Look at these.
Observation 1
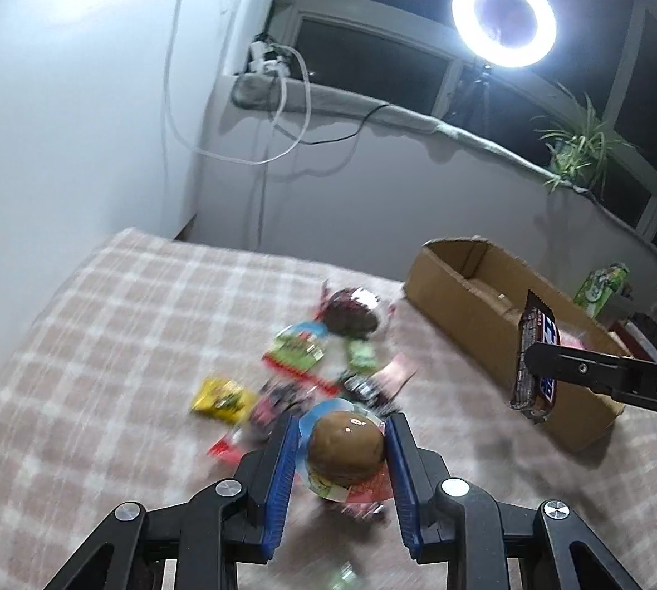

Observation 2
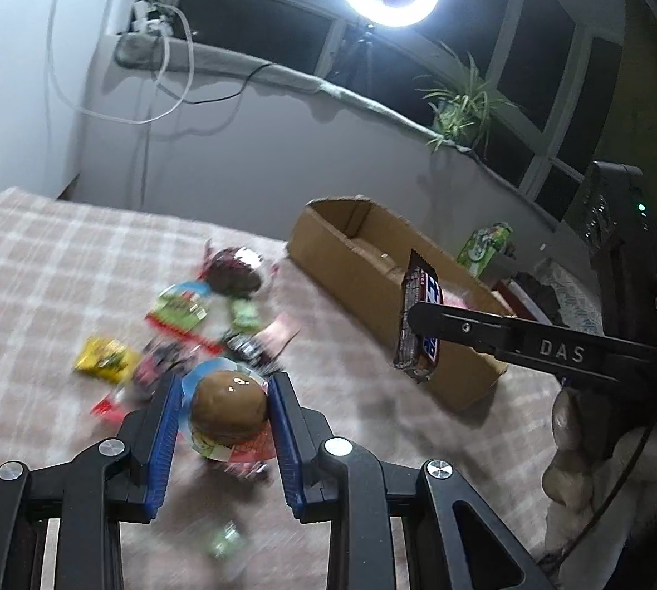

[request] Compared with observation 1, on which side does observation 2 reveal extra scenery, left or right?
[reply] right
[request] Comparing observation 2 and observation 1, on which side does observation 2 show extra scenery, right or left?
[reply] right
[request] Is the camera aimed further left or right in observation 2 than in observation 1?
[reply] right
